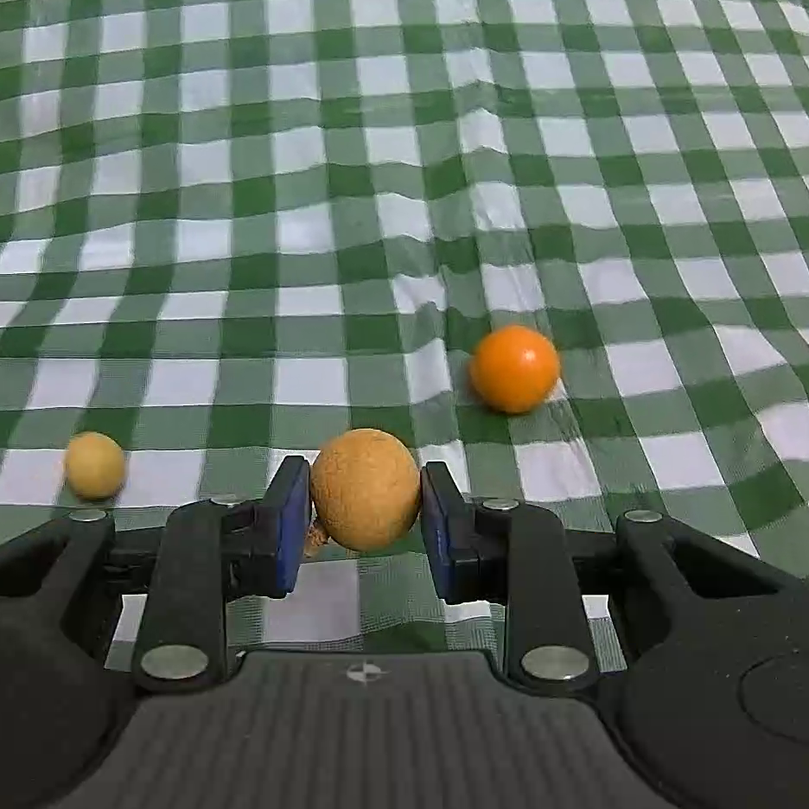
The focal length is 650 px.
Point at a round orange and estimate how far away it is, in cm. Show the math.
Pixel: (514, 366)
Endpoints: (495, 408), (533, 330)
Apparent size = √((533 - 495)² + (408 - 330)²) = 87 px
Actual size ≈ 3.8 cm
Depth = focal length · actual size / apparent size = 650 · 3.8 / 87 = 28.4 cm
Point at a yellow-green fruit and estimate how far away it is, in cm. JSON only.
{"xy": [366, 483], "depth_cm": 12.6}
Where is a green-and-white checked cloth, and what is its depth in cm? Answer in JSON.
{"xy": [168, 101], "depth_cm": 40.8}
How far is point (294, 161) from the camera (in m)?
0.40
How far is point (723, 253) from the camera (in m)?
0.34
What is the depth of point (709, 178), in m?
0.37
